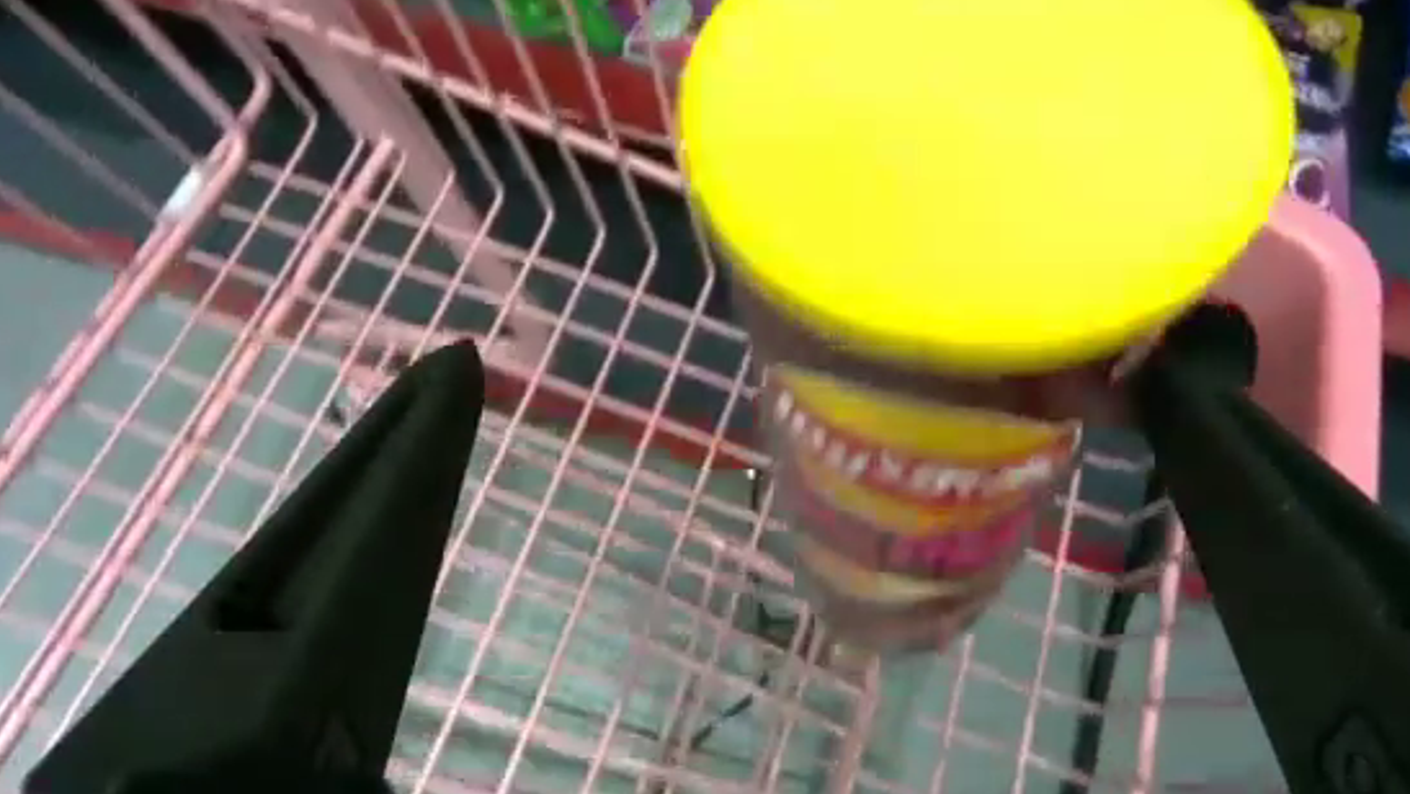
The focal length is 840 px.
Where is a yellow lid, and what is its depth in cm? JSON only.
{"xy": [985, 104], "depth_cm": 10.7}
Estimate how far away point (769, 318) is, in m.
0.111
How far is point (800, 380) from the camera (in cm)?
12.2
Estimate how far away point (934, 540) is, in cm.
15.4
